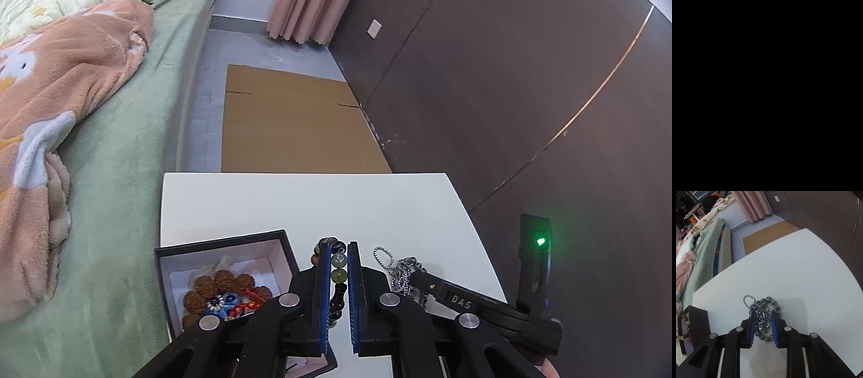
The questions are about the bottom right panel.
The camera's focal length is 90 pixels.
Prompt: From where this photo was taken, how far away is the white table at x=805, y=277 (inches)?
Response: 6 inches.

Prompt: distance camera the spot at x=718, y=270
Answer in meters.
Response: 0.53 meters.

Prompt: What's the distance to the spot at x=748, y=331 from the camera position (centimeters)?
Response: 8 centimeters.

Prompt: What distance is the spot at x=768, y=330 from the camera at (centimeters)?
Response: 13 centimeters.

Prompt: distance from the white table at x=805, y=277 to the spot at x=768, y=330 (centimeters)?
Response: 11 centimeters.

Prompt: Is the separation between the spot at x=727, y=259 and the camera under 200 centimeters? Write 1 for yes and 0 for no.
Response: 1

